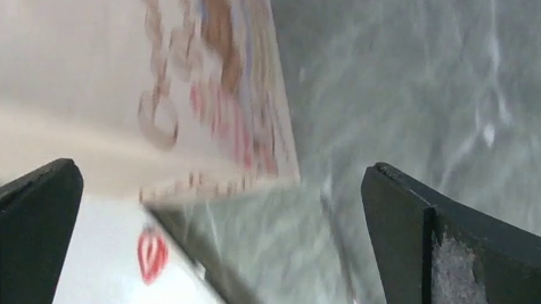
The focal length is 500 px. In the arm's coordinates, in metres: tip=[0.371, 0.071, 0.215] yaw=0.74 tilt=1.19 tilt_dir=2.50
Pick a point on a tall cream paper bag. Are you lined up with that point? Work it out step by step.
Tall cream paper bag: pixel (10, 19)
Going straight down, the gripper lands at: (366, 217)
Error right in the picture ≈ -0.035 m
Error up in the picture ≈ 0.036 m
Picture right, in the arm's axes = (cos(yaw), sin(yaw)) = (cos(0.74), sin(0.74)) = (0.738, 0.674)
Picture up, in the arm's axes = (-sin(yaw), cos(yaw)) = (-0.674, 0.738)
Move = error right × picture right + error up × picture up = -0.035 × (0.738, 0.674) + 0.036 × (-0.674, 0.738) = (-0.050, 0.003) m
New position = tip + move = (0.371, 0.071) + (-0.050, 0.003) = (0.321, 0.074) m
Distance to move = √((-0.050)² + 0.003²) = 0.050 m
Lined up (within 0.02 m)? 0.050 ≥ 0.02, so no
